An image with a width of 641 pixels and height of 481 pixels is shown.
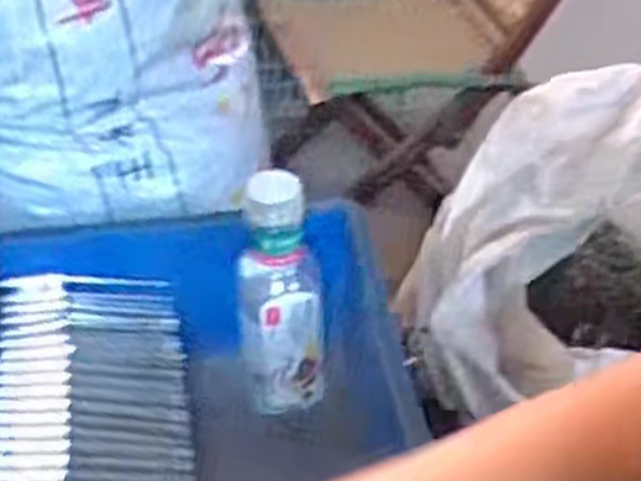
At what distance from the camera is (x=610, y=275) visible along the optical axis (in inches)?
42.77

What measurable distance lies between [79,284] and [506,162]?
1.237 feet

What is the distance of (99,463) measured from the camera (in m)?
0.642

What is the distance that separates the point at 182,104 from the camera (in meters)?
0.912

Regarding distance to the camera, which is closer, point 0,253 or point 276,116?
point 0,253

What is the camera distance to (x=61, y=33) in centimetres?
77.7

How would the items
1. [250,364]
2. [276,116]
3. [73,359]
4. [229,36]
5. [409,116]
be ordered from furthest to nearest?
1. [276,116]
2. [409,116]
3. [229,36]
4. [250,364]
5. [73,359]

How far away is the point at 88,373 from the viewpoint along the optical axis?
706 mm

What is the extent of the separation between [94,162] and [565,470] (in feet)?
1.919

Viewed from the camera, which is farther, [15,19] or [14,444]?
[15,19]

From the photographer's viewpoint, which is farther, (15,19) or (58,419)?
(15,19)

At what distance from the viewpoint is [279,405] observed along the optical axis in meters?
0.795

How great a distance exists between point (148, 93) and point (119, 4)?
9.8cm

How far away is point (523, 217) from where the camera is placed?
0.857 m

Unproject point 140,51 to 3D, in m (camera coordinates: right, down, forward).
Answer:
(-0.153, -0.159, 0.830)

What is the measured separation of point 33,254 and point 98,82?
0.158m

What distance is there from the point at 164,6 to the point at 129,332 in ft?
0.960

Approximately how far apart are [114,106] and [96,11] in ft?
0.303

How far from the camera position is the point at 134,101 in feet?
2.830

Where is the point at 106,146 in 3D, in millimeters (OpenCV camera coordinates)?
(-190, -83, 865)

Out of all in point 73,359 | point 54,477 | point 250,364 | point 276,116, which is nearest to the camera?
point 54,477

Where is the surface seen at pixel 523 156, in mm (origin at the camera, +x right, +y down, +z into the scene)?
(175, -73, 865)

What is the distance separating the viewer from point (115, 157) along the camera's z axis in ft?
2.866
